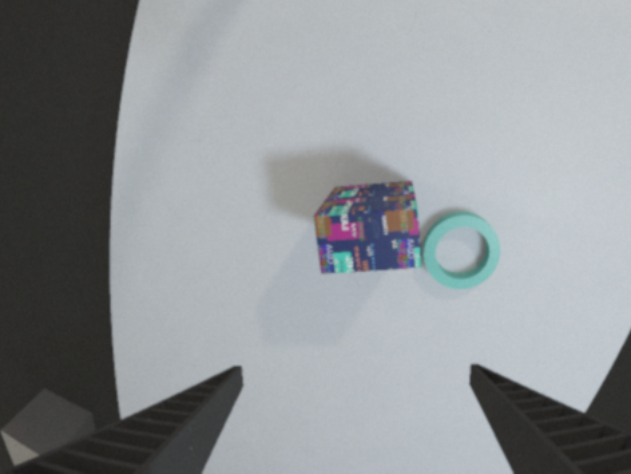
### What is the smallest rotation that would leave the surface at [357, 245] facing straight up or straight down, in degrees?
0°

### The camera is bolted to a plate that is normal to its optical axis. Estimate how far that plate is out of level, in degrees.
21°

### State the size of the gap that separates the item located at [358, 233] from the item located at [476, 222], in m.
0.02 metres

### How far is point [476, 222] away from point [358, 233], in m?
0.20 metres

